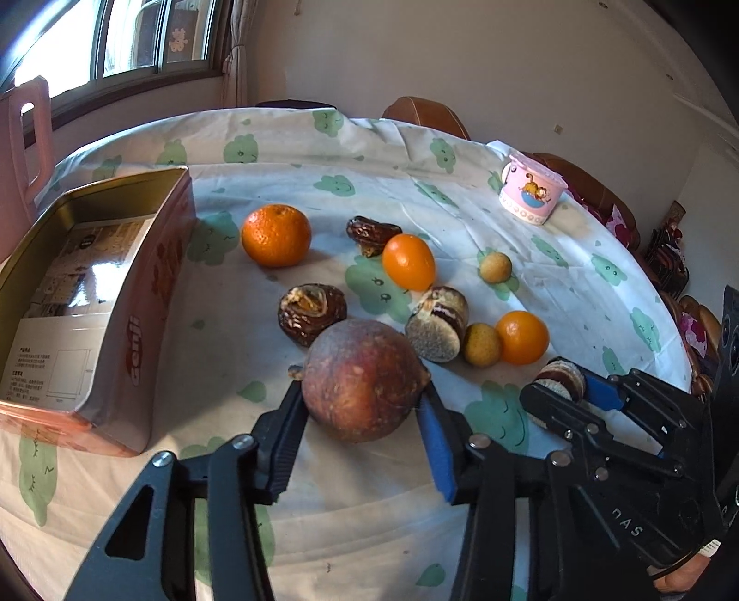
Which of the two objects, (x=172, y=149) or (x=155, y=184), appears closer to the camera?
(x=155, y=184)

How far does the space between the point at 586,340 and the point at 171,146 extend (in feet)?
1.646

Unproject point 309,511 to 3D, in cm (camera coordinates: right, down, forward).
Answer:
(-2.1, 7.7, 9.1)

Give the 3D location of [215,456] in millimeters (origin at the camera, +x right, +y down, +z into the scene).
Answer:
(-42, 41, 67)

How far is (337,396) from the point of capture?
9.1cm

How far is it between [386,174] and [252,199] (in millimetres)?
186

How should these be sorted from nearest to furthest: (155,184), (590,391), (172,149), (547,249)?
(590,391) < (155,184) < (172,149) < (547,249)

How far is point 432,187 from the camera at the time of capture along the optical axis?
1.096ft

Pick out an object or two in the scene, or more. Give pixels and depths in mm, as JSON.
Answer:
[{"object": "large brown round fruit", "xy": [362, 379], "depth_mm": 91}, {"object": "open rectangular tin", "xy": [138, 319], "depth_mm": 99}]

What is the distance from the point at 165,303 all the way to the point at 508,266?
24.8cm

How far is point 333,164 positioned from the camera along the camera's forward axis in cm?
31.3

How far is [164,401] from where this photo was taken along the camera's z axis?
105 mm

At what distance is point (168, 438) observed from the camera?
9.5 centimetres

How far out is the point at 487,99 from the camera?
170.3 cm

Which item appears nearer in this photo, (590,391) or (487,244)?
(590,391)

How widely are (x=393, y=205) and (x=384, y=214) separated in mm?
23

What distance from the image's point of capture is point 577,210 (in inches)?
13.95

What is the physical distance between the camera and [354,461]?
110mm
